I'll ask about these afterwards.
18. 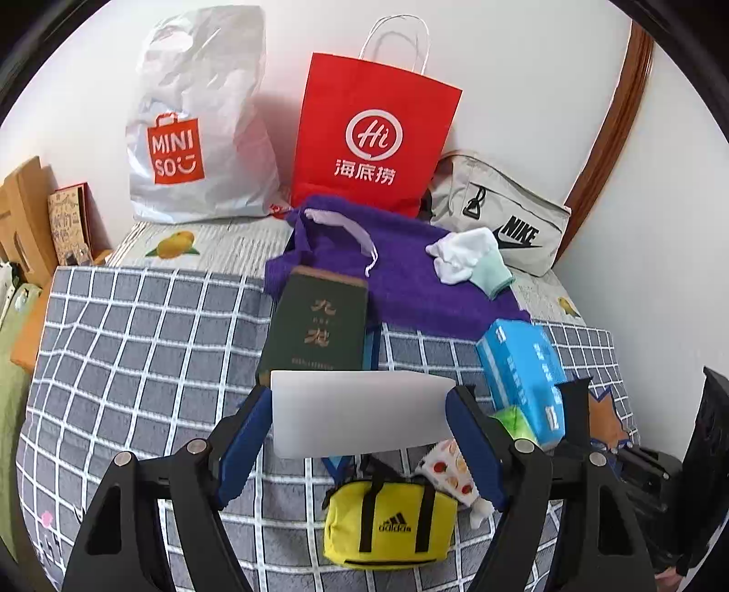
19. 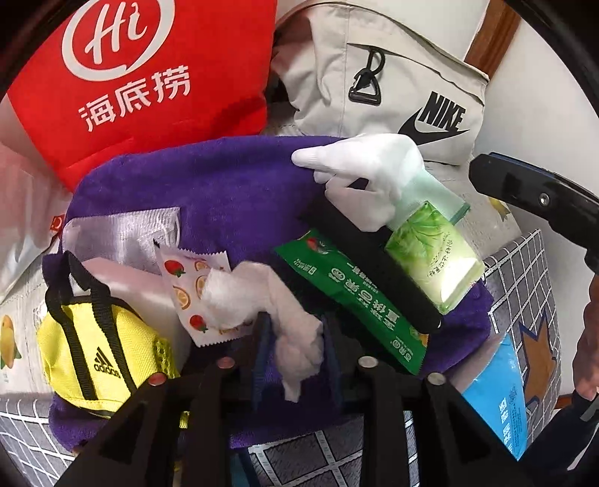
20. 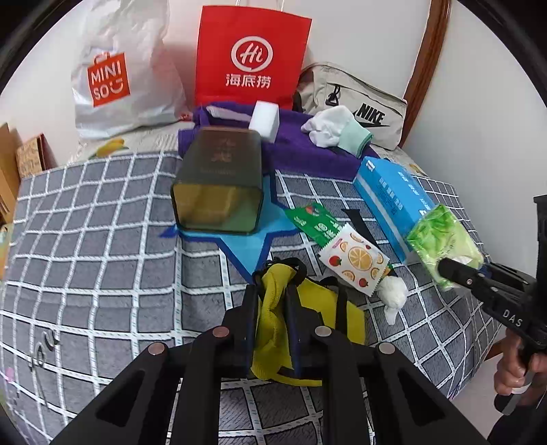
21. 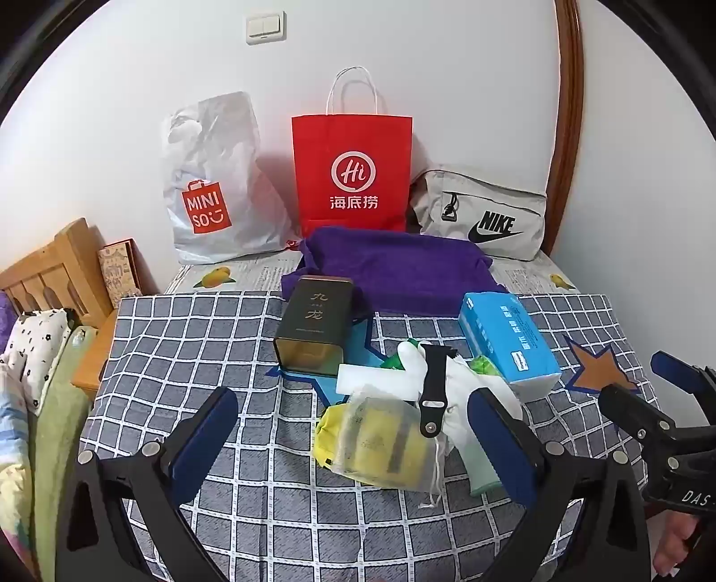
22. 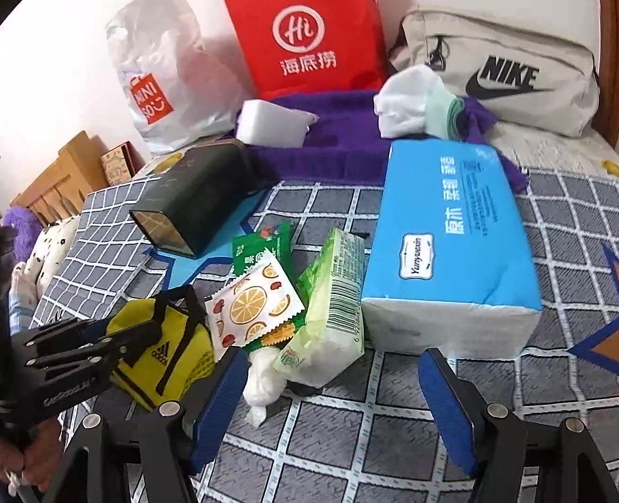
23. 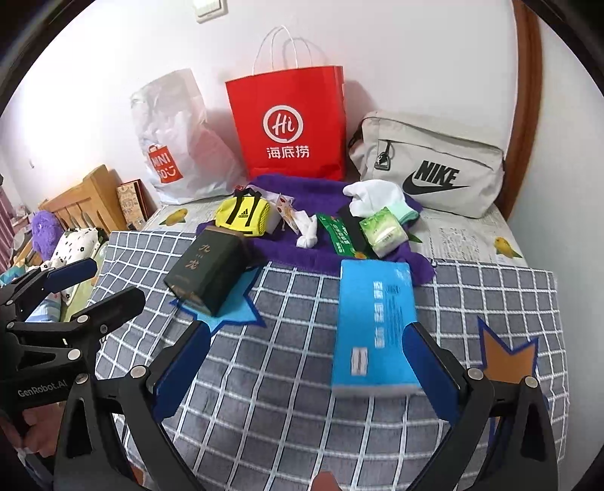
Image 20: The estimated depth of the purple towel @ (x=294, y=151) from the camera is 27.3 cm.
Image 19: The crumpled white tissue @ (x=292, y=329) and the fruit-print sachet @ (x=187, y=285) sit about 5.9 cm from each other.
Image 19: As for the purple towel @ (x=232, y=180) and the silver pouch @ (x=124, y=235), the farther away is the purple towel.
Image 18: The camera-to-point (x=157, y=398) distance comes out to 20.1 cm.
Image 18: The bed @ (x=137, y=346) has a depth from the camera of 22.3 cm.
